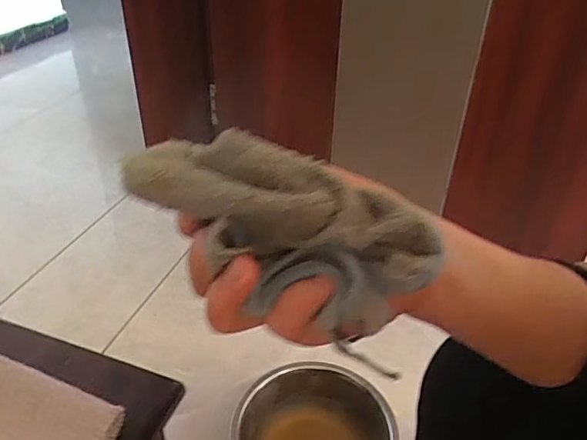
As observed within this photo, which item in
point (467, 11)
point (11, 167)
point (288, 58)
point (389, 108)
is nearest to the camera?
point (288, 58)

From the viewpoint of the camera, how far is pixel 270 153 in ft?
0.677

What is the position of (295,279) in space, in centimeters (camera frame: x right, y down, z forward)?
(0.1, 2.6, 21.6)

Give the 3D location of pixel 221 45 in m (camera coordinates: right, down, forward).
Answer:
(-0.117, -0.284, 0.812)

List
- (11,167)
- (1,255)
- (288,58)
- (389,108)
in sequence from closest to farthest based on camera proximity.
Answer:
(288,58) → (389,108) → (1,255) → (11,167)

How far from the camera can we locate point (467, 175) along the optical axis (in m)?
1.052

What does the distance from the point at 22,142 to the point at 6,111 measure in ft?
1.002

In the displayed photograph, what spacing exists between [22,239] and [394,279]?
3.341 ft

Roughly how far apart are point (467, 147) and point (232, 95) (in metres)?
0.472

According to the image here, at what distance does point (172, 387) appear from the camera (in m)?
0.319

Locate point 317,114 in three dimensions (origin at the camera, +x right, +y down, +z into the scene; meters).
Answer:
(0.046, -0.200, 0.945)

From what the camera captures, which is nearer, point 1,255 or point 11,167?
point 1,255

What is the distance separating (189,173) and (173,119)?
38.87 inches

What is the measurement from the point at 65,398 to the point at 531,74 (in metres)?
0.878

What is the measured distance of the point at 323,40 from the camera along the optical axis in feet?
2.276

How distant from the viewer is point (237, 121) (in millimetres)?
1038

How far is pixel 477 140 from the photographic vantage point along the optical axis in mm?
972

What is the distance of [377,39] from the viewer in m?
0.653

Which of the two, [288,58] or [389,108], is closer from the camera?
[288,58]

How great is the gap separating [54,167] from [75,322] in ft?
1.460

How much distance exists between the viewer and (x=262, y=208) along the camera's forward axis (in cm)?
20.1

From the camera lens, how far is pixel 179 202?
0.201 m

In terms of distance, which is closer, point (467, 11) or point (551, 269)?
point (551, 269)
